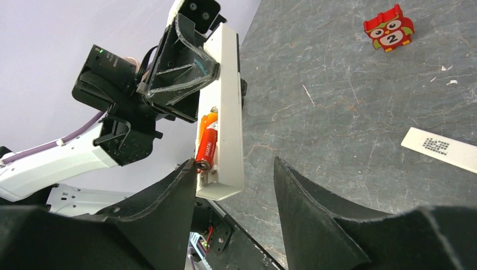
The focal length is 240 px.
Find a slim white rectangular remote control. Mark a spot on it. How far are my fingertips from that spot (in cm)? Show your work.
Where the fingertips would meet: at (235, 163), depth ≈ 14.9 cm
Slim white rectangular remote control: at (454, 152), depth ≈ 28.6 cm
Forward = object depth - fingertip depth = 28.6 - 14.9 = 13.7 cm
Right of the fingertips ≈ 26.0 cm
Down from the fingertips ≈ 0.3 cm
Distance = √(forward² + right² + down²) = √(13.7² + 26.0² + 0.3²) = 29.4 cm
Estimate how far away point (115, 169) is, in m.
0.764
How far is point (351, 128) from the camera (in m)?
0.403
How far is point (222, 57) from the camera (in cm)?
19.3
